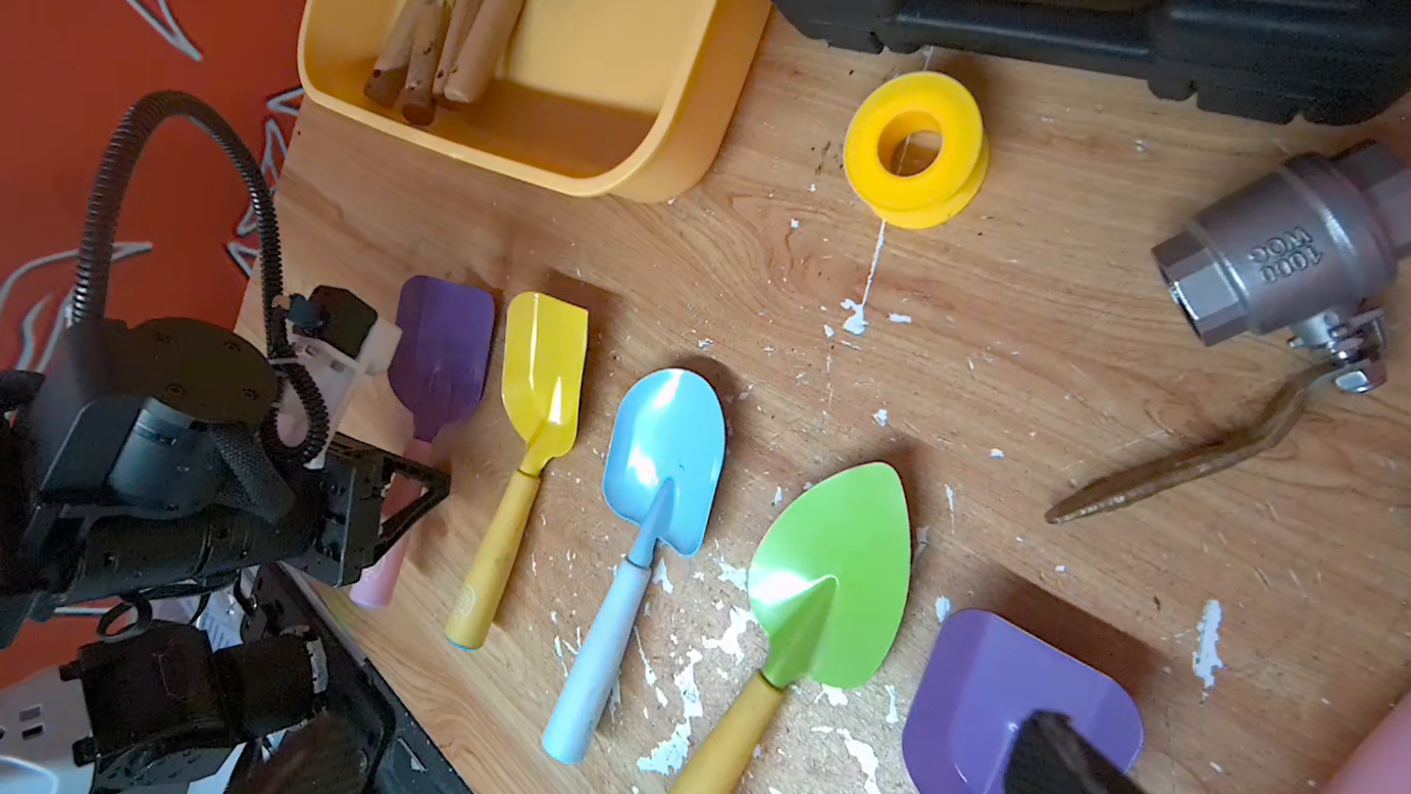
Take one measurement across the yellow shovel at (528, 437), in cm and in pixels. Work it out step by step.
Actual size ≈ 18.4 cm
Edge pixels: (494, 616), (555, 299)
Size in the image = √((555 - 494)² + (616 - 299)²) = 323 px
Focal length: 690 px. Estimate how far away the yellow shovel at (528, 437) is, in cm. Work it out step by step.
Depth = focal length · actual size / size in the image = 690 · 18.4 / 323 = 39.3 cm
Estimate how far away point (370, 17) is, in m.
0.52
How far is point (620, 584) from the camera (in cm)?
36.6
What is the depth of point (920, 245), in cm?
31.6
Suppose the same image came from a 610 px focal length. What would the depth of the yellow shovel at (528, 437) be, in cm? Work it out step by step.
Depth = focal length · actual size / size in the image = 610 · 18.4 / 323 = 34.7 cm
